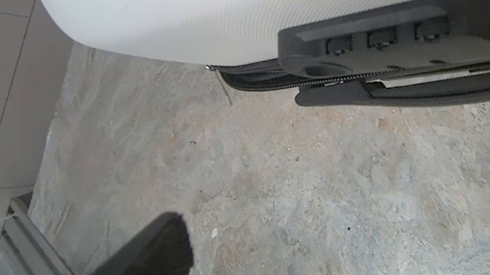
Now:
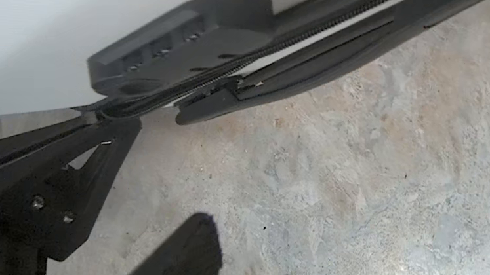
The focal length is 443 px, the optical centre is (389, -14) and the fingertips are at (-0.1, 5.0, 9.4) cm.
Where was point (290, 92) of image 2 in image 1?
[429, 101]
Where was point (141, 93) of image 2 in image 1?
[315, 77]
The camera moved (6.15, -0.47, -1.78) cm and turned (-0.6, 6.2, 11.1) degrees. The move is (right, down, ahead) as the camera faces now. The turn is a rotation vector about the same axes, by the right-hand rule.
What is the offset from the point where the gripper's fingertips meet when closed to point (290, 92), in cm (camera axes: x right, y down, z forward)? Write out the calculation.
Match in image 1: (429, 101)
Lens distortion: small
Corrected for the turn = (429, 101) rotated by (0.6, -6.2, -11.1) degrees = (402, 90)
Parallax in x = 402 − 290 = 112 px
Pixels from centre = 402 − 389 = 13 px
Depth = (focal length × move right − pixels from centre × move ahead) / parallax = (443 × 6.15 − 13 × (-1.78)) / 112 = (2724.45 − (-23.14)) / 112 = 2747.59 / 112 = 24.5 cm
Right of the camera ≈ -5.4 cm
Down from the camera ≈ 5.4 cm
Offset = (right, down, depth) − fingertips = (-5.4, 5.4, 24.5) − (-0.1, 5.0, 9.4) = (-5.3, 0.4, 15.1) cm
Would closing now pinch that exact spot? no
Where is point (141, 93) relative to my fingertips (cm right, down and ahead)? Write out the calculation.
Match in image 1: (315, 77)
Lens distortion: small
Corrected for the turn = (315, 77) rotated by (0.6, -6.2, -11.1) degrees = (284, 92)
Parallax in x = 284 − 141 = 143 px
Pixels from centre = 284 − 389 = -105 px
Depth = (focal length × move right − pixels from centre × move ahead) / parallax = (443 × 6.15 − (-105) × (-1.78)) / 143 = (2724.45 − 186.9) / 143 = 2537.55 / 143 = 17.7 cm
Right of the camera ≈ -9.9 cm
Down from the camera ≈ 3.9 cm
Offset = (right, down, depth) − fingertips = (-9.9, 3.9, 17.7) − (-0.1, 5.0, 9.4) = (-9.8, -1.1, 8.3) cm
Would closing now pinch that exact spot? no
